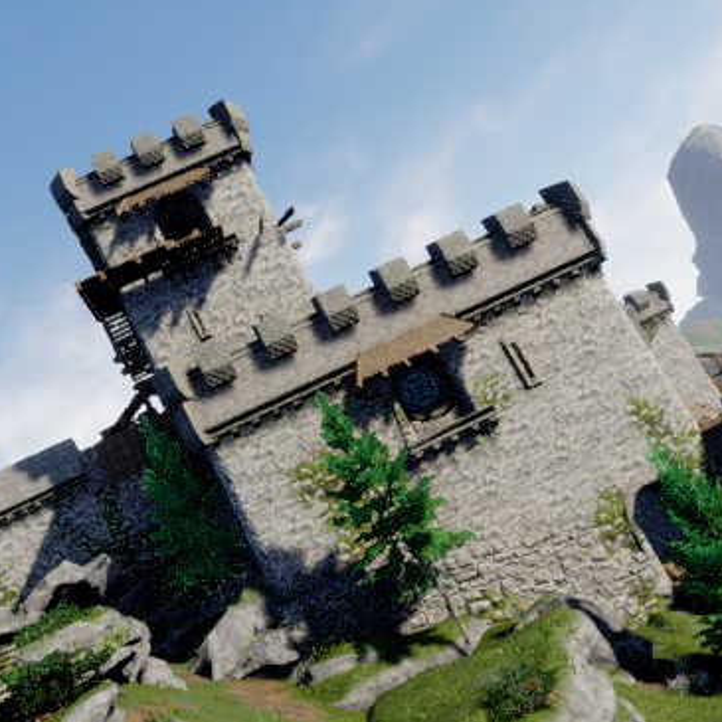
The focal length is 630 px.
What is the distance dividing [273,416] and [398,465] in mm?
6956

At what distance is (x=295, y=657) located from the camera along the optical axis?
2276 centimetres

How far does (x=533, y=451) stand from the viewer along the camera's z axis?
93.9 feet

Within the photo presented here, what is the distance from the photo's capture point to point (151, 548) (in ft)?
122

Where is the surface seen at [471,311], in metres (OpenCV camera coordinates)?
(4.77, -2.00, 30.28)

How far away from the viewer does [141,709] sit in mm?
13693

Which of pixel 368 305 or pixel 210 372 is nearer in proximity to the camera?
pixel 210 372

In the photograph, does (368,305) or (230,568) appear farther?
(230,568)

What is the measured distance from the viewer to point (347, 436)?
78.3ft

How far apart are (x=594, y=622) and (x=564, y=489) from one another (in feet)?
24.7

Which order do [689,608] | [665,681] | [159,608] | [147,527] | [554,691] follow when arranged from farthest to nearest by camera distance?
[147,527], [159,608], [689,608], [665,681], [554,691]

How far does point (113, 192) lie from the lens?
36199 millimetres

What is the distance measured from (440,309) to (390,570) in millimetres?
12257

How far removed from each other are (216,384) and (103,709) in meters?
17.2

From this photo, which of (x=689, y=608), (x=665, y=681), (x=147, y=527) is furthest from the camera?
(x=147, y=527)

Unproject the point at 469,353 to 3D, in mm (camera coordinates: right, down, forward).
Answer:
(4703, -161, 29902)

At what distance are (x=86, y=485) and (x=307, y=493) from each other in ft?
62.9

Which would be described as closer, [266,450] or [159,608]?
[266,450]

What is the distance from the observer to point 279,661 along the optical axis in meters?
22.6

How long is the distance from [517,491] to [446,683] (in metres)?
10.8

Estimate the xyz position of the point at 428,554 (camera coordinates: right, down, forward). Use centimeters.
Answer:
(228, 668, 2151)

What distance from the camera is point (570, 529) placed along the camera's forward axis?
90.2ft

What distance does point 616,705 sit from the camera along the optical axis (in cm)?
1642
